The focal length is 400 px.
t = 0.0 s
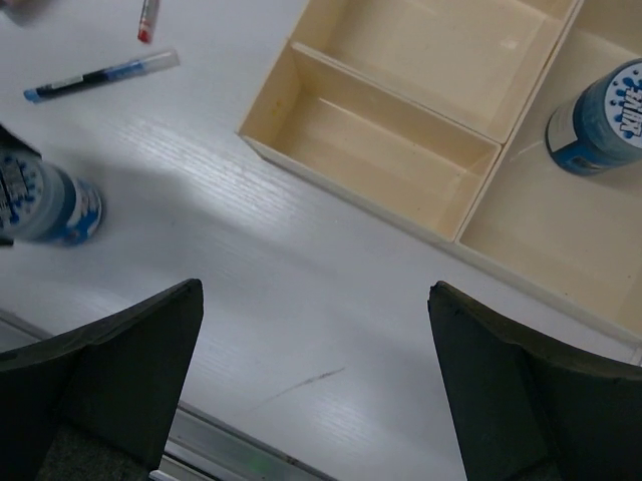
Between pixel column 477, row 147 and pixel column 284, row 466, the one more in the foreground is pixel column 477, row 147.
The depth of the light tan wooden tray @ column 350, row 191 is 26.6 cm.
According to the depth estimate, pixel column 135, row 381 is 9.9 cm from the camera.
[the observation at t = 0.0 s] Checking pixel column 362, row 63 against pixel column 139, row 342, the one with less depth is pixel column 139, row 342.
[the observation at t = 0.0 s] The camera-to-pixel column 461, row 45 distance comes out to 33.2 cm.
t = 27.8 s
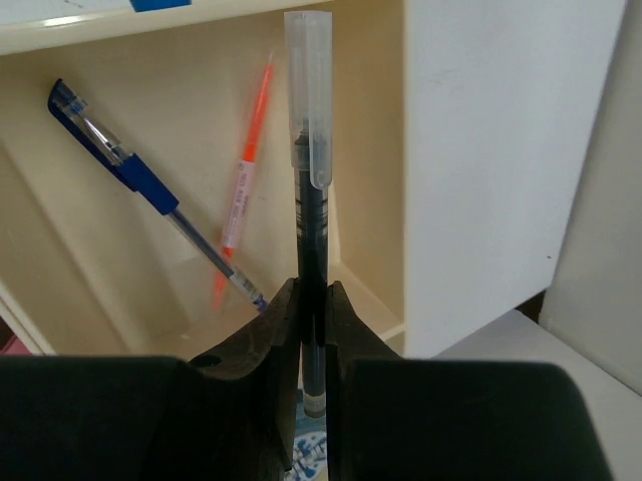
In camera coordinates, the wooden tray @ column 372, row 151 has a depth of 18.4 cm.
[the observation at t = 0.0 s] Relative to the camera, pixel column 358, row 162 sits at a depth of 33.4 cm.
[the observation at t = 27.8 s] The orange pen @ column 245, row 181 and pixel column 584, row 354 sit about 44.6 cm from each other.
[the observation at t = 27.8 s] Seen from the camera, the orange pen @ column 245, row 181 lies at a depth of 20.7 cm.
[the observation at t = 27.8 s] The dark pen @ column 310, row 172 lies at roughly 10.8 cm from the camera.
